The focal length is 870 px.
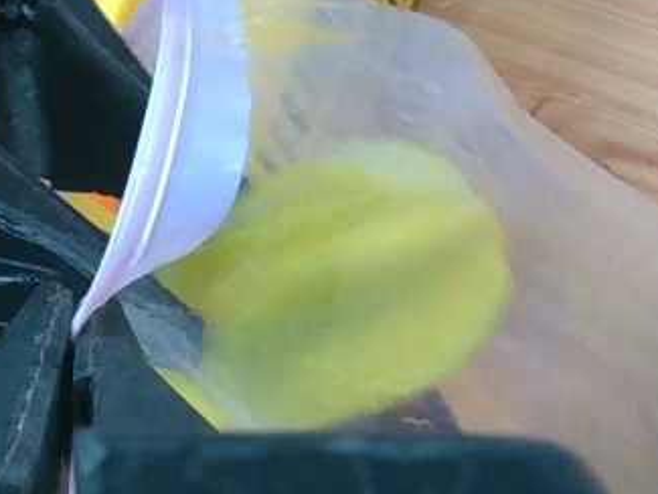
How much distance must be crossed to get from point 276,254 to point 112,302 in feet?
0.122

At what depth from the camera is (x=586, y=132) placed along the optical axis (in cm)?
47.0

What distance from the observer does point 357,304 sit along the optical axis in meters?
0.163

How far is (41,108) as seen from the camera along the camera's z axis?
0.211 metres

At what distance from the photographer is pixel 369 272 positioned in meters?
0.163

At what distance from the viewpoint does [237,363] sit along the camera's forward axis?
0.525 ft

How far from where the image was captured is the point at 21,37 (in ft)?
0.648

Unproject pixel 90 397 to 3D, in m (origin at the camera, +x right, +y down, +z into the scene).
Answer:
(-0.027, 0.017, 0.096)

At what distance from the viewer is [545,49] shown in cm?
49.9

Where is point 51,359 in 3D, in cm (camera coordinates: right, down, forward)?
(-3.5, 1.4, 10.6)

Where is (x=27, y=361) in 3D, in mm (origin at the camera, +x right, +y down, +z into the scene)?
(-37, 14, 103)

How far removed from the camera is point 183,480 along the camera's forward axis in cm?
3.3

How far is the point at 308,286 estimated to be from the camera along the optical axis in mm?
162

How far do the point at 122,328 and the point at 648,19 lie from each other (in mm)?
427
